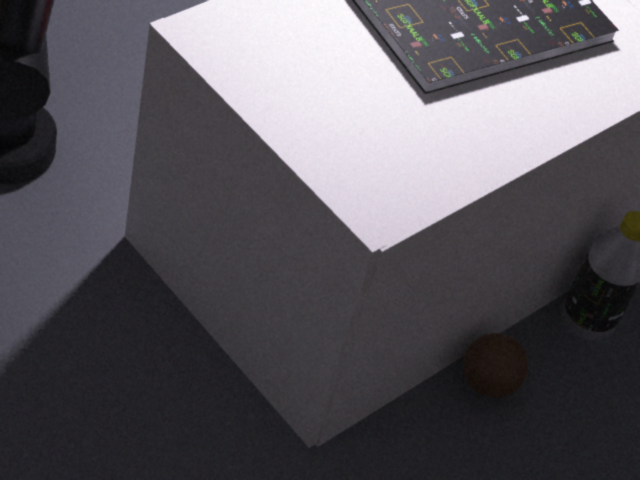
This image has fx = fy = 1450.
Check whether the distance from the camera to pixel x=556, y=275 is below 10 ft.
yep
What's the camera's distance to pixel x=13, y=172 in feet?
That's 5.1 ft.
Is pixel x=476, y=382 at less than 2.8 ft from the camera?
nope
Estimate the distance between the camera and pixel x=516, y=134. [feet]
About 4.3 ft from the camera.
Quick one: depth of pixel x=64, y=130 in feet?
Roughly 5.4 ft from the viewpoint.
depth from camera for pixel x=446, y=20
[feet]
The camera is 4.5 ft from pixel x=446, y=20.
Find the distance between pixel x=507, y=443 and the camera. [feet]
Roughly 4.8 ft.
